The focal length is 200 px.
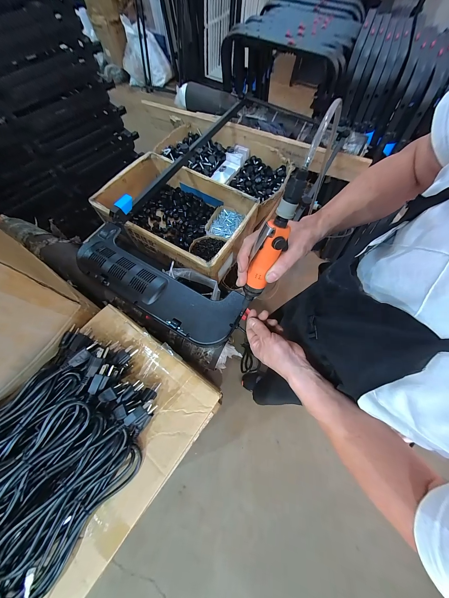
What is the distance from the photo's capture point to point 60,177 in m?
1.150

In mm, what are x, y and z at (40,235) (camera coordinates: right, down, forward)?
(-598, -208, 648)

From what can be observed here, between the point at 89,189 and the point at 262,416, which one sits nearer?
the point at 262,416

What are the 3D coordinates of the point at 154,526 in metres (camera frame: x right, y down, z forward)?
(-0.340, 1.110, 0.976)

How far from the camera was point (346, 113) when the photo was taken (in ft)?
2.806

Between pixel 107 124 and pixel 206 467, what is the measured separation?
7.496 feet

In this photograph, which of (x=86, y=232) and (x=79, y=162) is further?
(x=86, y=232)

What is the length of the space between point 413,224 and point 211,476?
142.7cm

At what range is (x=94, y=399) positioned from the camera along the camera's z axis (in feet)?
1.207

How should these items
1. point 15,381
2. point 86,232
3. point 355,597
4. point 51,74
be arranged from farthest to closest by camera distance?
point 86,232 → point 51,74 → point 355,597 → point 15,381

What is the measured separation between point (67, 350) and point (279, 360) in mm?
438

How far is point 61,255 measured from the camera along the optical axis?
599 mm

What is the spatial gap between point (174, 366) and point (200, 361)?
10.1 centimetres

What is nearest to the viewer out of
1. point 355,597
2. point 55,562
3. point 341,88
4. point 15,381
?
point 55,562

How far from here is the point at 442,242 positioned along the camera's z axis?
0.204 meters

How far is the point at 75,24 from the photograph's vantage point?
36.71 inches

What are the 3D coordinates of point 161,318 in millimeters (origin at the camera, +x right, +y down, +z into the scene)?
(-155, 49, 493)

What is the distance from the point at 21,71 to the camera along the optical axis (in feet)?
2.940

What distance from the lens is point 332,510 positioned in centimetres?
105.7

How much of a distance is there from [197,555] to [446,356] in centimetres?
145.4

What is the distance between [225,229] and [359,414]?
703mm

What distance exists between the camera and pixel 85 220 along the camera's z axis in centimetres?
139.5
